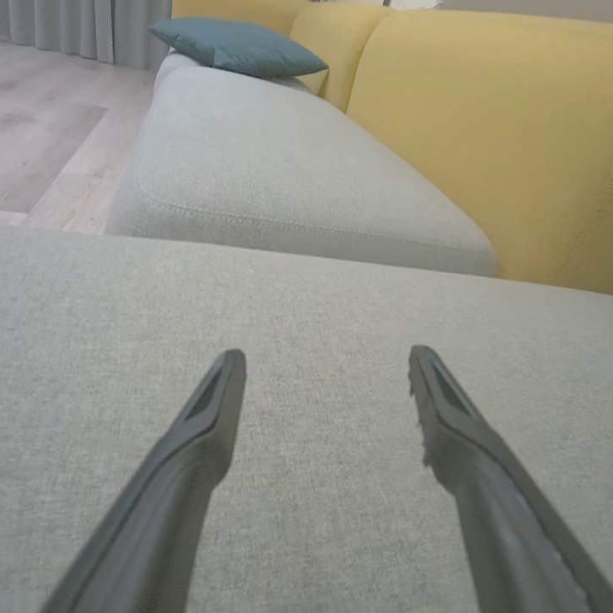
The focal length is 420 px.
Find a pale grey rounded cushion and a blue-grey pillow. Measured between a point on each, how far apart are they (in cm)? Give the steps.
Pale grey rounded cushion: at (258, 173), depth ≈ 55.0 cm
Blue-grey pillow: at (232, 45), depth ≈ 134.4 cm
Gap in the image plane ≈ 74.8 cm
Depth gap = 134.4 − 55.0 = 79.4 cm
Straight-line distance = √(gap in the image plane² + depth gap²) = √(74.8² + 79.4²) = 109.1 cm
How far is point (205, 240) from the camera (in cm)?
48.4
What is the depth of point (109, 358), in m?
0.200
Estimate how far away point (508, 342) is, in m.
0.302
